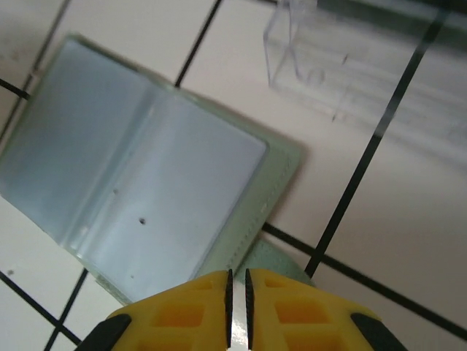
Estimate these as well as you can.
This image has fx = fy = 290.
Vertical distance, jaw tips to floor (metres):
0.036
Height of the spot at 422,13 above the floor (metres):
0.000
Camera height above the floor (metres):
0.130
